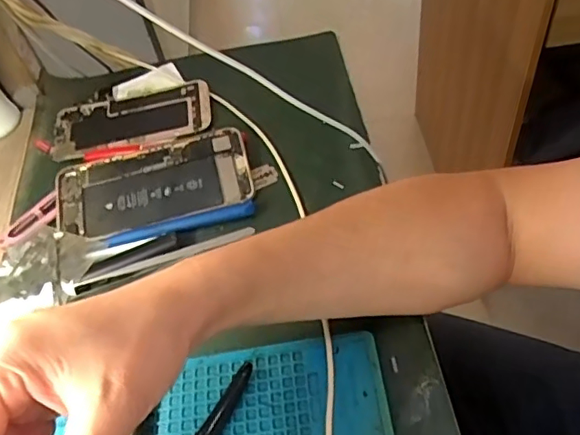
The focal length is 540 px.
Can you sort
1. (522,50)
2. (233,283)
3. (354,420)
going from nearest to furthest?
(233,283)
(354,420)
(522,50)

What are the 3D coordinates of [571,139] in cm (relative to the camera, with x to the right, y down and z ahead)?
(62.8, -17.4, 116.8)

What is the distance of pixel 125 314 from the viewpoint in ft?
0.786

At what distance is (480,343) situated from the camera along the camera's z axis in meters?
0.591

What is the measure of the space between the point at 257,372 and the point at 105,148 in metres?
0.253

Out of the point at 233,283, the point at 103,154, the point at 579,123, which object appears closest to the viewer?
the point at 233,283

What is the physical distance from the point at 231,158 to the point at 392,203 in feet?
0.566

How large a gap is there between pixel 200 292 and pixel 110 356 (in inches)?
2.05

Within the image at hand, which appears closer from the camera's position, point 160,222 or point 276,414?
point 276,414

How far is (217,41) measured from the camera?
7.921 feet

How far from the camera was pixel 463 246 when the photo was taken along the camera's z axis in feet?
1.055

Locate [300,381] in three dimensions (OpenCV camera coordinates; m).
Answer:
(0.007, 0.103, 0.340)

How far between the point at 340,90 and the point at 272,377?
272 mm

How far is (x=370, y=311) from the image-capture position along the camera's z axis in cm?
33.2

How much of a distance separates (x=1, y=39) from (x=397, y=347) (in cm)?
44.0

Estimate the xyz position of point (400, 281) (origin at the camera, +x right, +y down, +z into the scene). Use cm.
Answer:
(6.7, 3.9, 32.3)

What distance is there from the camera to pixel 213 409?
33.4 centimetres

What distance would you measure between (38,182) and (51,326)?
0.286 m

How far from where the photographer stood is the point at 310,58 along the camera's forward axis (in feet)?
1.676

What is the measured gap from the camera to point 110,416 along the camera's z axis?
21.4 cm

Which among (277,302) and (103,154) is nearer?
(277,302)

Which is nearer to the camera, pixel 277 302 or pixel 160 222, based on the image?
pixel 277 302

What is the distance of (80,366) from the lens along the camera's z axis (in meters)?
0.222
